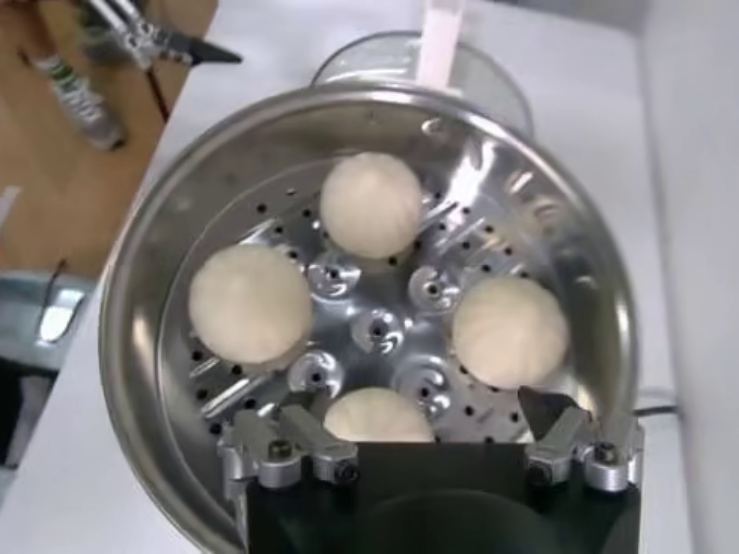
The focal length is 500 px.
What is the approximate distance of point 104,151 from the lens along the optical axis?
1.492 metres

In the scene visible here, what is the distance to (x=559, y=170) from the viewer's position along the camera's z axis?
0.317 metres

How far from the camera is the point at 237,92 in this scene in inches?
24.69

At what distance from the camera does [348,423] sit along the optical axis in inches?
11.74

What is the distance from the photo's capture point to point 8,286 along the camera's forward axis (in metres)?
1.076

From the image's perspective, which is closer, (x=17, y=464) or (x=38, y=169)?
(x=17, y=464)

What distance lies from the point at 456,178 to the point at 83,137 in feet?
4.832

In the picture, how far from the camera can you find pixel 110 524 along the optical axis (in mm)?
417

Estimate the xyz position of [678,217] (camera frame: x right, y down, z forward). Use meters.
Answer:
(0.368, -0.071, 0.569)

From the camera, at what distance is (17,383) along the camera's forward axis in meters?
0.896

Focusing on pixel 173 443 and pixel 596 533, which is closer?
pixel 596 533

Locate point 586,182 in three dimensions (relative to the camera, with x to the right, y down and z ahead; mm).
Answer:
(270, -117, 603)

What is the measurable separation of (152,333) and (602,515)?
263 mm

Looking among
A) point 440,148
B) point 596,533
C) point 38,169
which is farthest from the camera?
point 38,169

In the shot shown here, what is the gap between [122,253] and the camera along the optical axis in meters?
0.278

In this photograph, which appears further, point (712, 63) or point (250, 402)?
point (712, 63)

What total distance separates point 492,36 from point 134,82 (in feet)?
4.309

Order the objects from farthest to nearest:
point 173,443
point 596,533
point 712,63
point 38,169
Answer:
point 38,169
point 712,63
point 173,443
point 596,533

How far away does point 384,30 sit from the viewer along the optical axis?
68.2 cm

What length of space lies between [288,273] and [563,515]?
218mm

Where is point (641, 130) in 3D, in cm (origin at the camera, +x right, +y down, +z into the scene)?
(36.7, -19.8, 64.7)

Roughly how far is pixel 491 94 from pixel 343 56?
0.652 ft

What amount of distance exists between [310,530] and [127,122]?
1669 mm
